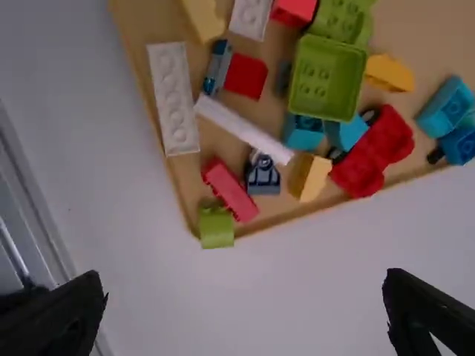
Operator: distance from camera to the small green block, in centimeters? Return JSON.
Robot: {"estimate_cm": 28.0}
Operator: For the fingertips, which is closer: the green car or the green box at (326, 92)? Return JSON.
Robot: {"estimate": "green box"}
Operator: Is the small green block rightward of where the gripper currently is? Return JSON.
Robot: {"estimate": false}
